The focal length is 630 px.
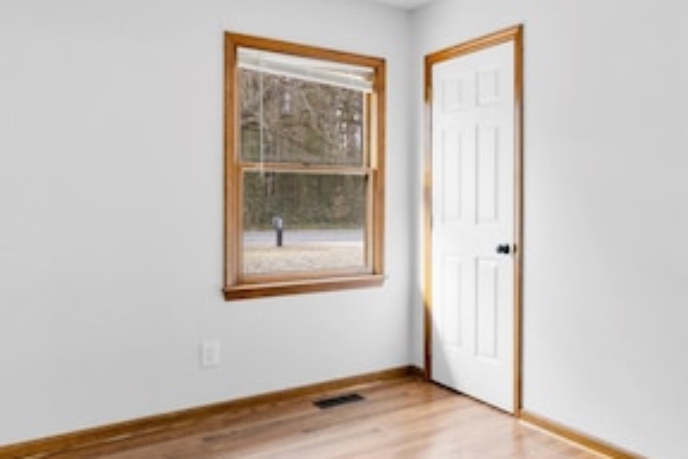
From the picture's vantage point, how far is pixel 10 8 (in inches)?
127

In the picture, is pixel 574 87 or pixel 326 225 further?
pixel 326 225

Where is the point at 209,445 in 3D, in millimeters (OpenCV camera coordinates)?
(-638, 1070, 3359)

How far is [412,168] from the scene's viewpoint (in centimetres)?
435

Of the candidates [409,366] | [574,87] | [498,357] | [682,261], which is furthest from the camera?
[409,366]

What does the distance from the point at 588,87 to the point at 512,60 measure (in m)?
0.60

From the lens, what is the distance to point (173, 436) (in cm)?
352

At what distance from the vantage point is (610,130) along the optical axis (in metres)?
2.87

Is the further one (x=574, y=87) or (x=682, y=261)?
(x=574, y=87)

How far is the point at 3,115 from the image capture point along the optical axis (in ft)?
10.6

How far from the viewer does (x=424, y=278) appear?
4284 millimetres

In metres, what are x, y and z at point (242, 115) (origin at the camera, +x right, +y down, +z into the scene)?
(-0.57, -0.69, 3.90)

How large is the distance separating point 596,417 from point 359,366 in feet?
5.44

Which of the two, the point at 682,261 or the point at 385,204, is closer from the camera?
the point at 682,261

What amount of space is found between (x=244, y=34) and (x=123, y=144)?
0.94 m

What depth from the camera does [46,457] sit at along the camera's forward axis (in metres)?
3.33

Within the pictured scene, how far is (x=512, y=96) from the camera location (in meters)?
3.46

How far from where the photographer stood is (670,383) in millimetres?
2622

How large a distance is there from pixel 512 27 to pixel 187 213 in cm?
210

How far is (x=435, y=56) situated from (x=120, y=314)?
7.92 feet

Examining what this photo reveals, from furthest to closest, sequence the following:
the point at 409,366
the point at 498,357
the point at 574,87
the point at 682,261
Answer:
the point at 409,366 → the point at 498,357 → the point at 574,87 → the point at 682,261

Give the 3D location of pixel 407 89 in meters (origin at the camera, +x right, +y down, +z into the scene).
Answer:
(0.47, -0.97, 4.32)

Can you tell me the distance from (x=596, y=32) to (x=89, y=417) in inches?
125
